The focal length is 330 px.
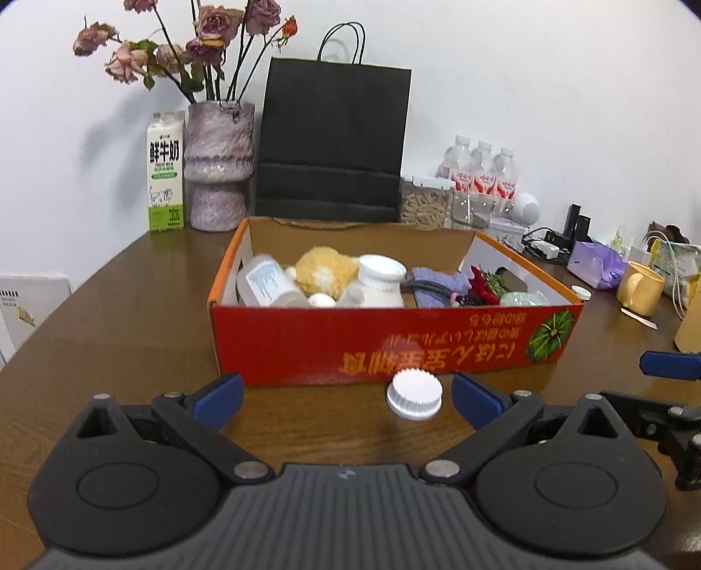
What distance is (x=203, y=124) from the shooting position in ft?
1.542

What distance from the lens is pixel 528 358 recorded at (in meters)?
0.275

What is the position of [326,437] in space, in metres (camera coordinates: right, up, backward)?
(-0.014, -0.094, -0.198)

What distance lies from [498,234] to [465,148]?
200 mm

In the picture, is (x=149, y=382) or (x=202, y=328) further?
(x=202, y=328)

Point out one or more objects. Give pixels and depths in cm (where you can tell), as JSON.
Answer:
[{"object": "cap", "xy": [414, 394], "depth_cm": 22.1}, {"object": "carton", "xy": [165, 170], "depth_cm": 51.7}, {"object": "red box", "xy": [393, 343], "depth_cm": 22.9}, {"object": "brown table", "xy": [132, 316], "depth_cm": 29.4}, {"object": "mug", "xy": [637, 288]}]

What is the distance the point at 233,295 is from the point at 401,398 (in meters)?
0.157

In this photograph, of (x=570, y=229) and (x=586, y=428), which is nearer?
(x=586, y=428)

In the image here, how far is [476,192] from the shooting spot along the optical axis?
65.4 cm

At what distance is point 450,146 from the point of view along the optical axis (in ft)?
2.165

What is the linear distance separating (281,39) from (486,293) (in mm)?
438

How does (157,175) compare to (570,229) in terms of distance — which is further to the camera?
(570,229)

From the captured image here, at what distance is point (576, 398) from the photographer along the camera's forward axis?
0.240 metres

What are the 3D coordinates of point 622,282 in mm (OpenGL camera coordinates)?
(514, 20, -452)

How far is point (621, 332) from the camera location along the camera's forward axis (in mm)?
368

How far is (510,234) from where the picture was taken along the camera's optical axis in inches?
24.58

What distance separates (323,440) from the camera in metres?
0.196

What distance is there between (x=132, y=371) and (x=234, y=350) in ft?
0.351
